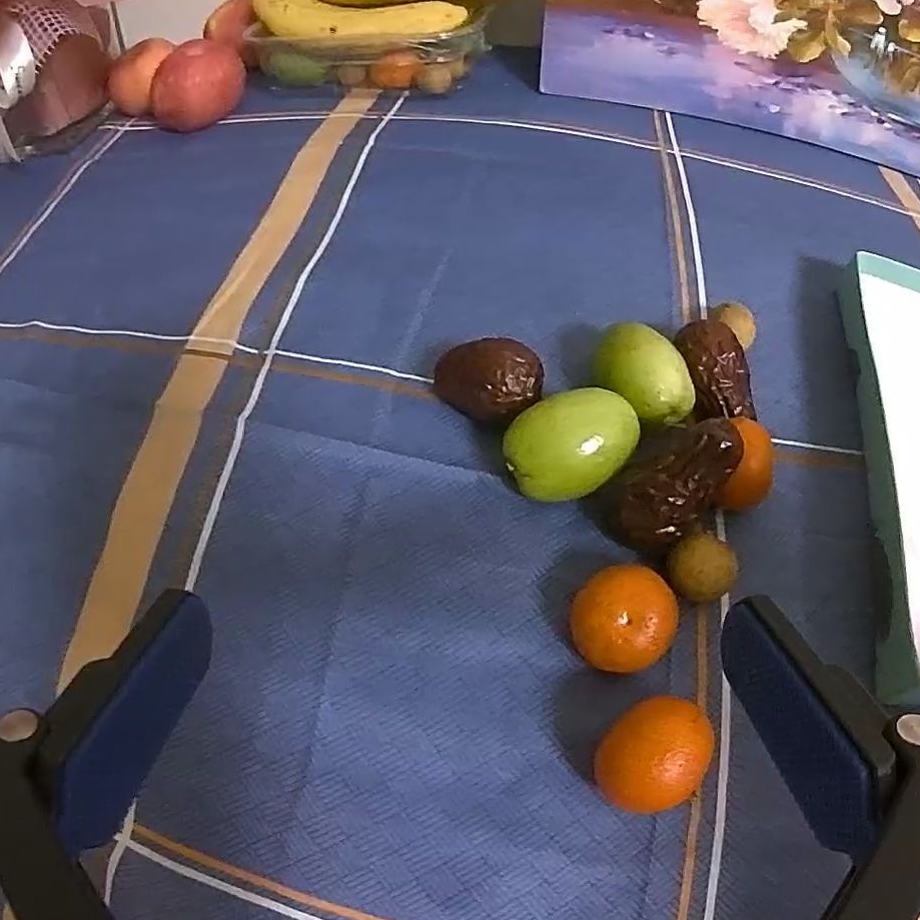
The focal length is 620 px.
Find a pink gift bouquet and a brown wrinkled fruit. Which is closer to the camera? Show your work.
Pink gift bouquet: pixel (30, 23), depth ≈ 28.3 cm
Brown wrinkled fruit: pixel (492, 380), depth ≈ 23.2 cm
Depths: 23.2 < 28.3
Closer to the camera: brown wrinkled fruit
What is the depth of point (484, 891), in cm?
14.9
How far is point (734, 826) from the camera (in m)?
0.157
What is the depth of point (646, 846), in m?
0.156
